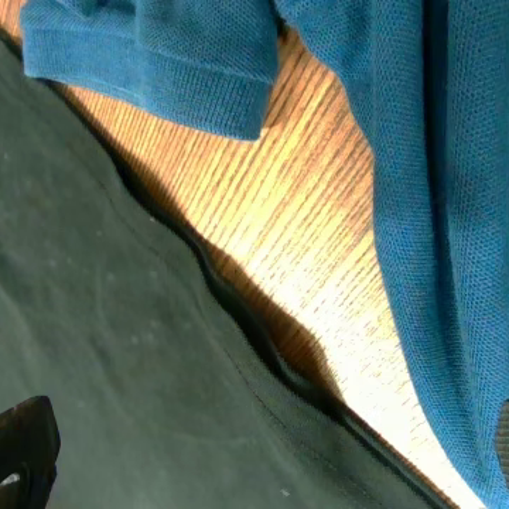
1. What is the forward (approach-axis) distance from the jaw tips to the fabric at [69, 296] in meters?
~0.125m
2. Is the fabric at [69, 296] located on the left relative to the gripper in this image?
Yes
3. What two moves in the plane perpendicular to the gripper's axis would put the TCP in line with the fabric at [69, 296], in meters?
Left 0.108m, down 0.043m
